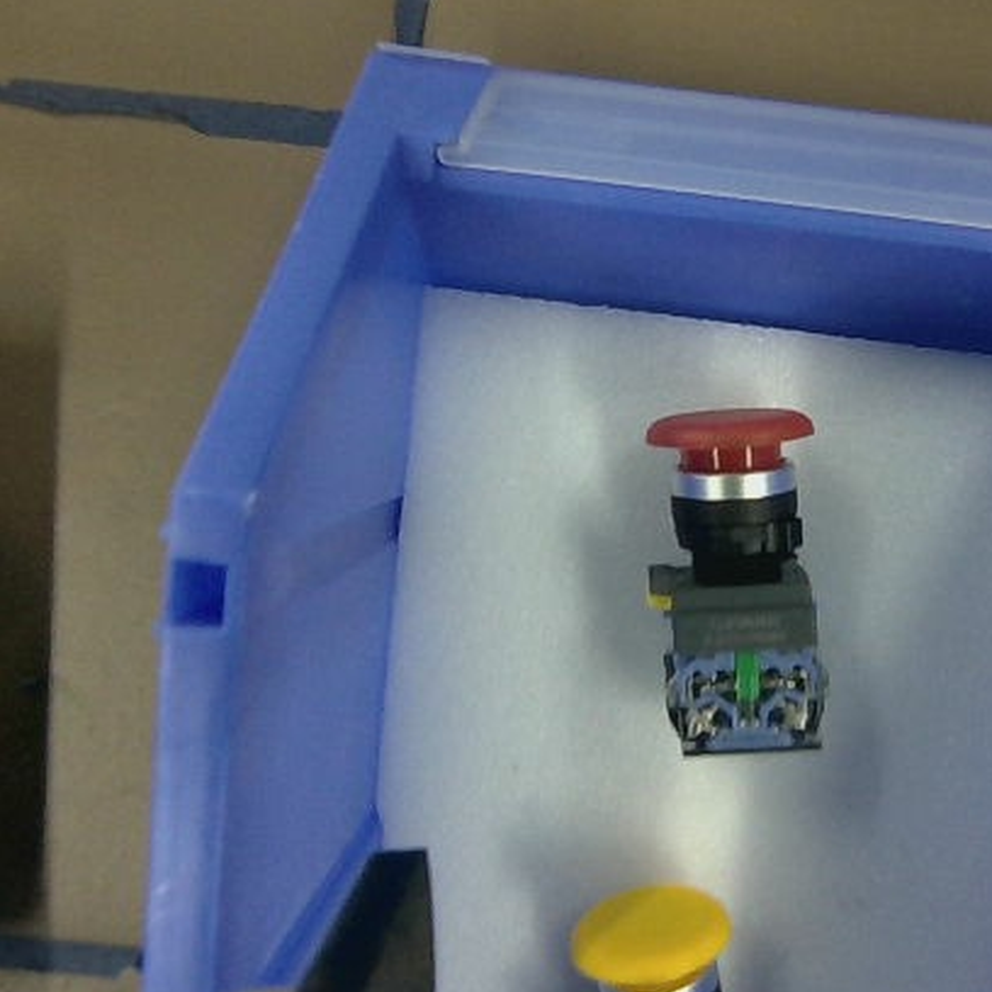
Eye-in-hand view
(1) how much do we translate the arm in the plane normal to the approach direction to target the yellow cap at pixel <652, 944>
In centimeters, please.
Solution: 1.4 centimeters left, 6.4 centimeters down.
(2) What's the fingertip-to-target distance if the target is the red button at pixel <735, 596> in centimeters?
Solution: 9.9 centimeters.
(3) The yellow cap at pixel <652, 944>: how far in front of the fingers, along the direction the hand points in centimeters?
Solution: 9.9 centimeters.
